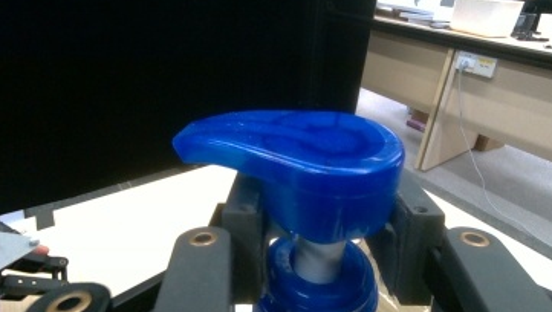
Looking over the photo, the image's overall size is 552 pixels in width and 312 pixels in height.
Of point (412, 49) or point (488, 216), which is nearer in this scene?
point (488, 216)

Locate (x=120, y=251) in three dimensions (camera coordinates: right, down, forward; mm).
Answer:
(-200, 123, 431)

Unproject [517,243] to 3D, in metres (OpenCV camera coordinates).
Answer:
(0.346, 0.126, 0.460)

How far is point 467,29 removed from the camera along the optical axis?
4.635ft

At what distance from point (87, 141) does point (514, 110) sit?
5.181 feet

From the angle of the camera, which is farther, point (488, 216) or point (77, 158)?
point (488, 216)

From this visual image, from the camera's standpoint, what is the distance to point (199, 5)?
1.14 m

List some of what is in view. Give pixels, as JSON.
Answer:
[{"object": "blue collar", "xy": [315, 294]}]

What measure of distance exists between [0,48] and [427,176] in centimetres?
171.3

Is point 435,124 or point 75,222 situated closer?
point 75,222

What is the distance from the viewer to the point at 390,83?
1763 mm

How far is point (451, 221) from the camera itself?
1.640 ft

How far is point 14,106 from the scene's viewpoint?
33.96 inches

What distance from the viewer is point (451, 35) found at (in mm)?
1017

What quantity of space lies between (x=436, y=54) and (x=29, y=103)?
1556 mm

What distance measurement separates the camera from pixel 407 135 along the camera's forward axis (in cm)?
207.8

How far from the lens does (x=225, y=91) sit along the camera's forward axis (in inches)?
52.65

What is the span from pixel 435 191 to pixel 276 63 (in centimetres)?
96.1
